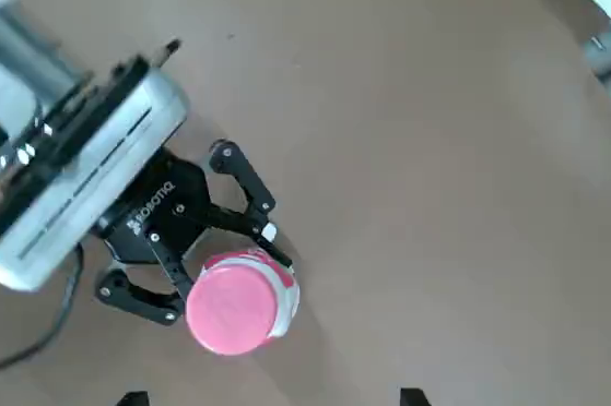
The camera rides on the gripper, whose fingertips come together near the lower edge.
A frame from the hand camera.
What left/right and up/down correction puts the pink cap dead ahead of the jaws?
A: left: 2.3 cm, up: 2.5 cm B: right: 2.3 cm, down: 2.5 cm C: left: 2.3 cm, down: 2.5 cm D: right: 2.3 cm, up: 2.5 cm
A
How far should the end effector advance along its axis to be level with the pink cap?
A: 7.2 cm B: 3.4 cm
B
